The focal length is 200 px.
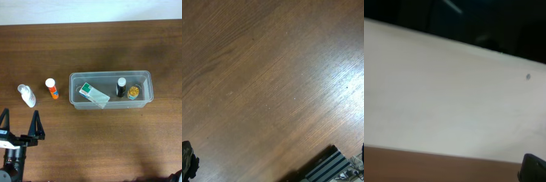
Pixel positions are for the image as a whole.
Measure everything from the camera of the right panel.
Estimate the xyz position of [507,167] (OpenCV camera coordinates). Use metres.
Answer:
(0.186, 0.277, 0.733)

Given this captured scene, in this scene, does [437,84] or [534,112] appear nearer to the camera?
[437,84]

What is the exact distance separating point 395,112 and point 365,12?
308mm

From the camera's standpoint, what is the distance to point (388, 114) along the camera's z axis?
60.6 centimetres

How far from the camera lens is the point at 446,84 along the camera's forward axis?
25.75 inches

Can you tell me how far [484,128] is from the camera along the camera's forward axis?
735 millimetres

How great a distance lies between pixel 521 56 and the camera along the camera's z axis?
72.6cm

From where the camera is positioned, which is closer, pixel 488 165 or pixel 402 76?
pixel 402 76

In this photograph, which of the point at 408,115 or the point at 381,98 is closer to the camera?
the point at 381,98

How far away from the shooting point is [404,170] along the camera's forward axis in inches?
20.82

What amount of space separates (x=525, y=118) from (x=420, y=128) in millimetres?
406

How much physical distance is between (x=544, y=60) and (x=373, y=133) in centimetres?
65.0

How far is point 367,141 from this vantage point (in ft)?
1.956

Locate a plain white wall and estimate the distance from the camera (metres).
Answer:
(414, 95), 0.624 metres

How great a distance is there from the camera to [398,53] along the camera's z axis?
1.918 ft

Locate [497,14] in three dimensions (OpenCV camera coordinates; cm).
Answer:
(13.5, -24.8, 66.5)

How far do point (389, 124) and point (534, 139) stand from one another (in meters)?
0.568

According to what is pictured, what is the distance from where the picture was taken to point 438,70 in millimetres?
636
